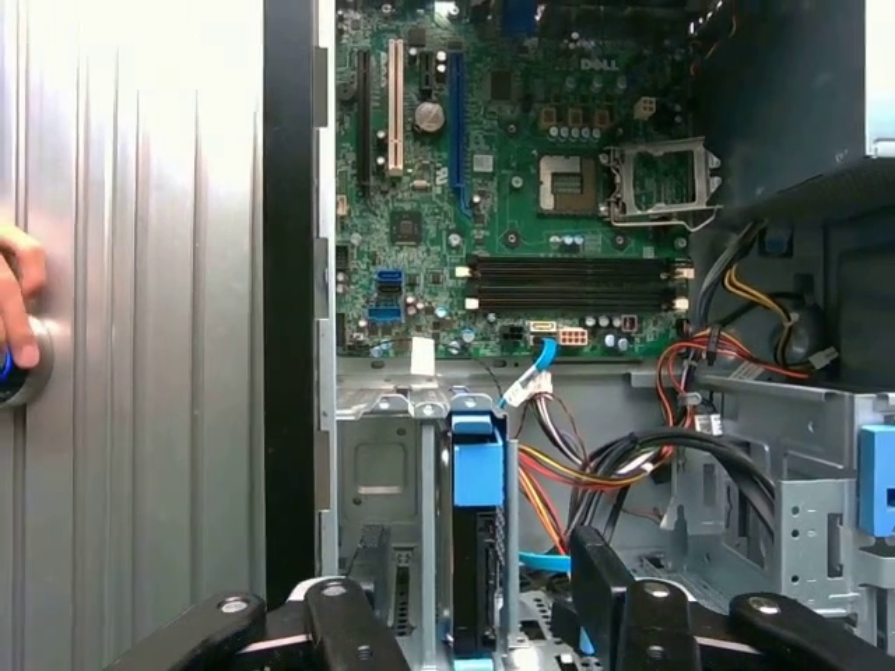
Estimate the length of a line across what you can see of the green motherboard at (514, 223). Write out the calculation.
Actual size: about 22.2 cm
Opposite edges: (514, 353), (516, 35)
Size in pixels = sqrt((516 - 514)^2 + (353 - 35)^2) = 318 px
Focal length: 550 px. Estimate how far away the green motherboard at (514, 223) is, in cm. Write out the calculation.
Depth = focal length * actual size / size in pixels = 550 * 22.2 / 318 = 38.4 cm
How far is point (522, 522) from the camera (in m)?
0.37
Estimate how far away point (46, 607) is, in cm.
37.8
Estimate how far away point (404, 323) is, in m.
0.38
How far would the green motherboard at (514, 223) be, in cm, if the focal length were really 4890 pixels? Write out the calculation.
Depth = focal length * actual size / size in pixels = 4890 * 22.2 / 318 = 341.4 cm
